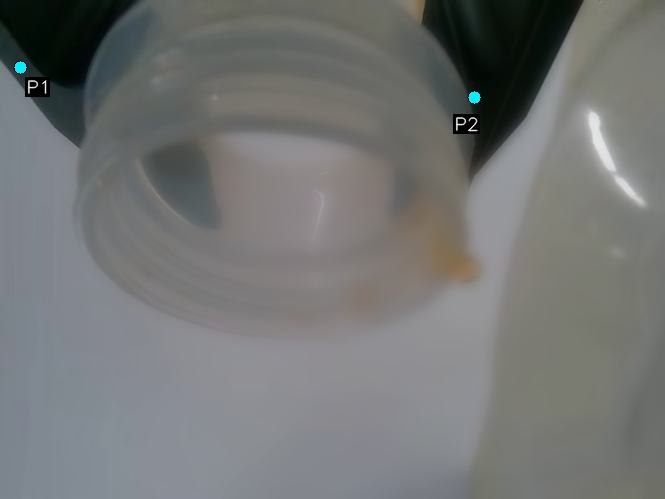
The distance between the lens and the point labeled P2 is 0.063 m.
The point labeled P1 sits 0.062 m from the camera.
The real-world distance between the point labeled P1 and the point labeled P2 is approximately 0.070 m.
